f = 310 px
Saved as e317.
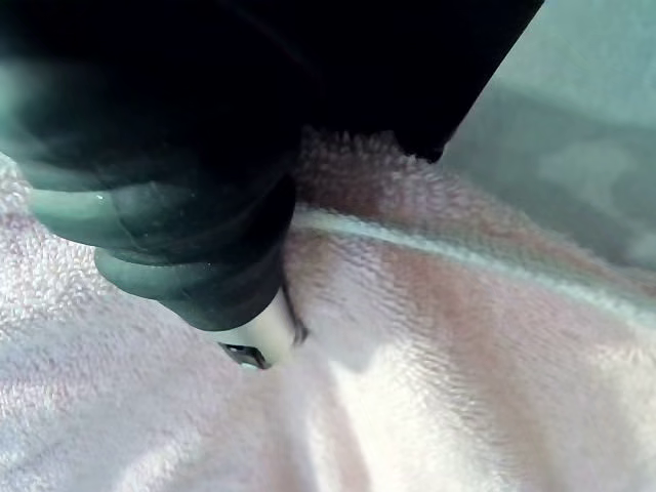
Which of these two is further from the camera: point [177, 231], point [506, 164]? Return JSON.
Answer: {"value": "point [506, 164]"}
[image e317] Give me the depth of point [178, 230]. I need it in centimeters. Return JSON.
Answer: {"value_cm": 6.0}
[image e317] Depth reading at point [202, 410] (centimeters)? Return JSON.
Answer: {"value_cm": 11.8}
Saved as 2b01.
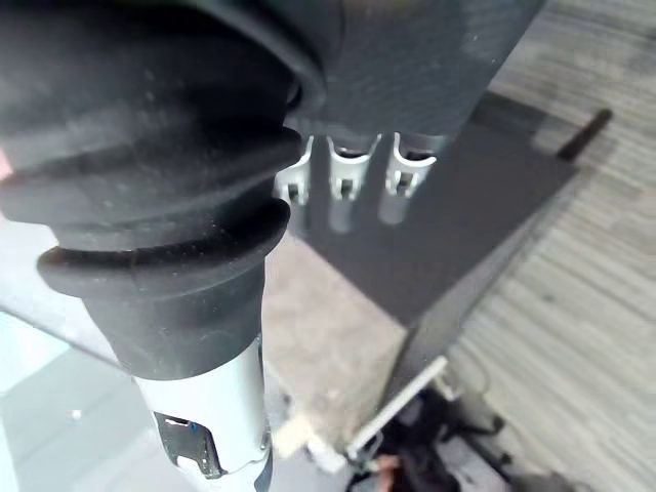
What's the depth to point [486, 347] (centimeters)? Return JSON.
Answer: {"value_cm": 136.6}
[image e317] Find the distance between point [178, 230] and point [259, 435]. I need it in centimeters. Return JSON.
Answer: {"value_cm": 10.5}
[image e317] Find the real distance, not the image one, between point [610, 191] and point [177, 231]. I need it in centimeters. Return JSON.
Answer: {"value_cm": 14.8}
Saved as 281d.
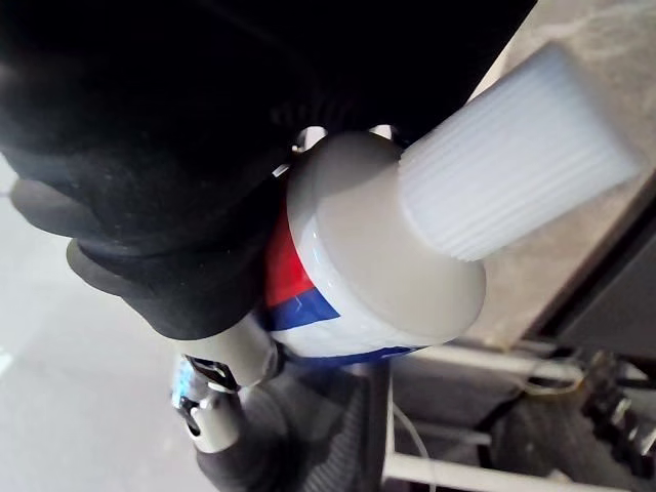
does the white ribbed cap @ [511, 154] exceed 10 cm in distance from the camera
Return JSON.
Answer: {"value": false}
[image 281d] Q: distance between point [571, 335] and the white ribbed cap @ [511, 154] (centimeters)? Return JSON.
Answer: {"value_cm": 44.0}
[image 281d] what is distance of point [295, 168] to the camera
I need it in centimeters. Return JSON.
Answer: {"value_cm": 6.9}
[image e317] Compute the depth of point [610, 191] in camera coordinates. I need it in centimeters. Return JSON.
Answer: {"value_cm": 11.5}
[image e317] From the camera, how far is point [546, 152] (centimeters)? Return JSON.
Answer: {"value_cm": 12.0}
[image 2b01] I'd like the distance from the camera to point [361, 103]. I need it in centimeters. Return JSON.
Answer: {"value_cm": 7.3}
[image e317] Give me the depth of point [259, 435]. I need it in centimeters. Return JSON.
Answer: {"value_cm": 12.9}
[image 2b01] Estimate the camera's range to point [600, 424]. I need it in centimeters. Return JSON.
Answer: {"value_cm": 109.8}
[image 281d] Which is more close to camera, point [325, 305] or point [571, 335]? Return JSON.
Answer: {"value": "point [325, 305]"}
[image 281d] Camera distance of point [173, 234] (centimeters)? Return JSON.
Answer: {"value_cm": 5.5}
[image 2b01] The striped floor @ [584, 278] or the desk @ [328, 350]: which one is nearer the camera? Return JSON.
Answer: {"value": "desk"}
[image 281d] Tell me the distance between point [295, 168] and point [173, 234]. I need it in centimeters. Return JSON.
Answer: {"value_cm": 3.0}
